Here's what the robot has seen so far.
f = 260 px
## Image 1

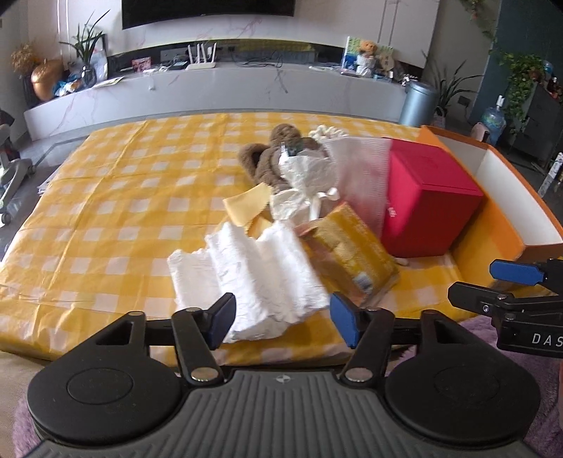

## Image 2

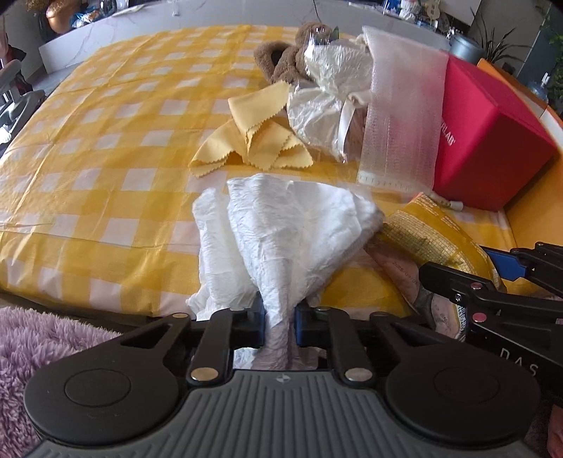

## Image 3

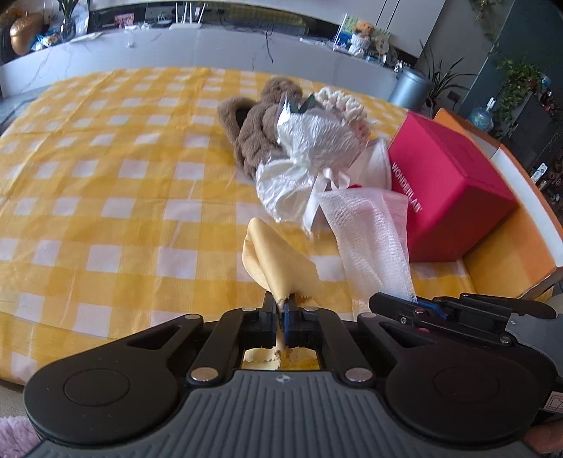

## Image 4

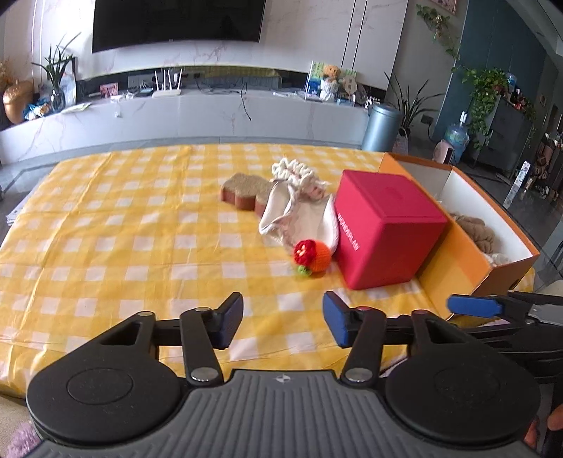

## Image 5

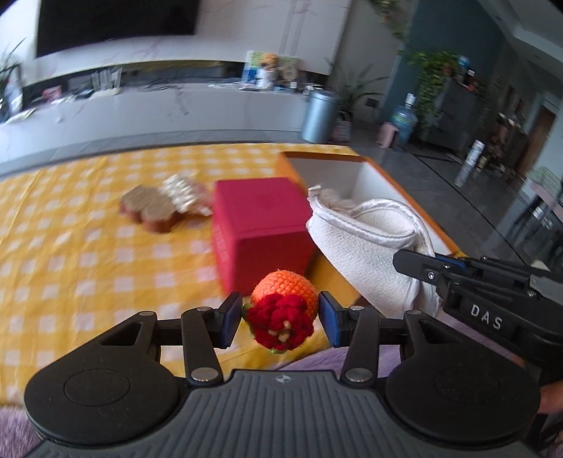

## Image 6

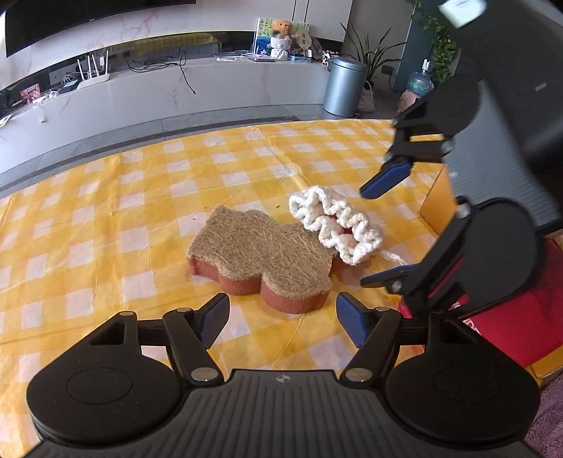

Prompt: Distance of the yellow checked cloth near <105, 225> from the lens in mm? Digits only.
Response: 232

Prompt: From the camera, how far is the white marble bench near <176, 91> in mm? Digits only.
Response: 1196

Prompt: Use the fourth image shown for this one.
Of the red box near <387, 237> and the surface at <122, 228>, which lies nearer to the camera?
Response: red box near <387, 237>

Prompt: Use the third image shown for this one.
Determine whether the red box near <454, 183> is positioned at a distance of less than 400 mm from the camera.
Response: Yep.

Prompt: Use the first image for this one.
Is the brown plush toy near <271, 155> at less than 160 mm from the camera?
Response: Nope.

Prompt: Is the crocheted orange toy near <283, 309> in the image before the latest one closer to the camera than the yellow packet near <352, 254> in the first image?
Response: Yep.

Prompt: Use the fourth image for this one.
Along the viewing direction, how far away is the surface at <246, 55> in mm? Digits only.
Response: 1523

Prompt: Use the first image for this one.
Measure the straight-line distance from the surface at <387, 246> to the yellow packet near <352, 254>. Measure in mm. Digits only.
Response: 84

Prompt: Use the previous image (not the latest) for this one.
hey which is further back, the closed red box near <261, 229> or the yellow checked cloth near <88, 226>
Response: yellow checked cloth

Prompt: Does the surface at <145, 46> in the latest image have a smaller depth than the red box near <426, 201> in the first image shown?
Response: Nope.

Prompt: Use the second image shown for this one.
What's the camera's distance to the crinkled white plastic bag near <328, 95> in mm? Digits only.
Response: 200

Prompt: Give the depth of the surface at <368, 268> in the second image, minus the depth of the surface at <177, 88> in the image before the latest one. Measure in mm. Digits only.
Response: -1236

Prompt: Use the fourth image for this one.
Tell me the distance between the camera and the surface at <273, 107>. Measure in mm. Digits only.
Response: 1612

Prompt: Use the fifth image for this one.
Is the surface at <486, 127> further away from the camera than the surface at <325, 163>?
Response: Yep.

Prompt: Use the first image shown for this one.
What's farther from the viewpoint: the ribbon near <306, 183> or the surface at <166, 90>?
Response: surface at <166, 90>

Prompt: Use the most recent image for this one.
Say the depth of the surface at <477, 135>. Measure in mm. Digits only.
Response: 99

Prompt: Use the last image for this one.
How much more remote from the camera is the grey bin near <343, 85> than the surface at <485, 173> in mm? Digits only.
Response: 1344

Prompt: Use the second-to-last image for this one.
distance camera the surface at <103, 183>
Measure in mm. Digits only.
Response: 458

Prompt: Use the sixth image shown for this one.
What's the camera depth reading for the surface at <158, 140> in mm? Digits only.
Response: 1127

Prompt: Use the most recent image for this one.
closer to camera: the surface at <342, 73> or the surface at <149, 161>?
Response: surface at <149, 161>

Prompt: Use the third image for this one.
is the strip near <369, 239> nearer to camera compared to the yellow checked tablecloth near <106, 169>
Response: Yep.

